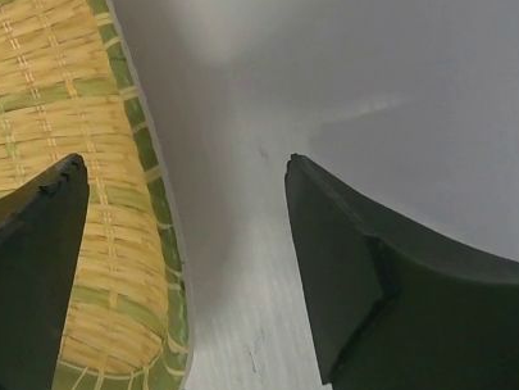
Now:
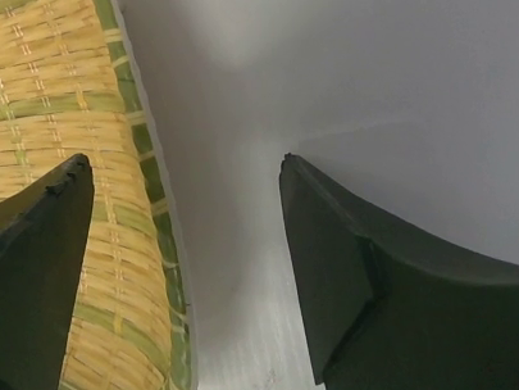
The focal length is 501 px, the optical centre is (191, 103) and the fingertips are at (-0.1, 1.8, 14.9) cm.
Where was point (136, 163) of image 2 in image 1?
[128, 139]
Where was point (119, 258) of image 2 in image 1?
[112, 237]
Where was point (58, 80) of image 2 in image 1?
[47, 71]
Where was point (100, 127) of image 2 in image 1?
[90, 112]
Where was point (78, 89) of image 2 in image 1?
[68, 77]
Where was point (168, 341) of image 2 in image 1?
[164, 304]
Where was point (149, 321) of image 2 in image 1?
[144, 291]
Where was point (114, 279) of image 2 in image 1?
[108, 257]
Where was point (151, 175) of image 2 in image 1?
[144, 143]
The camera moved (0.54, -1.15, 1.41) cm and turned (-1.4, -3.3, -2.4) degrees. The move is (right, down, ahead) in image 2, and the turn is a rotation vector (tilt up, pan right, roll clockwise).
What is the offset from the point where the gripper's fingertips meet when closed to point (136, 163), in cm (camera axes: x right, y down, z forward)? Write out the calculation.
Same point in image 1: (128, 139)
Lens distortion: small
Without the rotation = (128, 139) rotated by (1.4, 3.3, 2.4) degrees = (156, 124)
Parallax in y = 124 - 163 = -39 px
Pixels from centre = 124 - 103 = 21 px
Depth = (focal length × move down - pixels from centre × move ahead) / parallax = (501 × (-1.15) - 21 × 1.41) / (-39) = (-576.15 - 29.61) / (-39) = -605.76 / (-39) = 15.5 cm
Right of the camera = (x - centre x) × depth / focal length = (136 - 191) × 15.5 / 501 = -1.7 cm
Down from the camera = (y - centre y) × depth / focal length = (163 - 103) × 15.5 / 501 = 1.9 cm
From the fingertips = (right, down, depth) - fingertips = (-1.7, 1.9, 15.5) - (-0.1, 1.8, 14.9) = (-1.6, 0.1, 0.6) cm
Between the fingers? yes
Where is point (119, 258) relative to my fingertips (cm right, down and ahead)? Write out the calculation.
Same point in image 1: (112, 237)
Lens distortion: small
Without the rotation = (112, 237) rotated by (1.4, 3.3, 2.4) degrees = (137, 220)
Parallax in y = 220 - 258 = -38 px
Pixels from centre = 220 - 103 = 117 px
Depth = (focal length × move down - pixels from centre × move ahead) / parallax = (501 × (-1.15) - 117 × 1.41) / (-38) = (-576.15 - 164.97) / (-38) = -741.12 / (-38) = 19.5 cm
Right of the camera = (x - centre x) × depth / focal length = (119 - 191) × 19.5 / 501 = -2.8 cm
Down from the camera = (y - centre y) × depth / focal length = (258 - 103) × 19.5 / 501 = 6.0 cm
From the fingertips = (right, down, depth) - fingertips = (-2.8, 6.0, 19.5) - (-0.1, 1.8, 14.9) = (-2.7, 4.2, 4.6) cm
Between the fingers? no
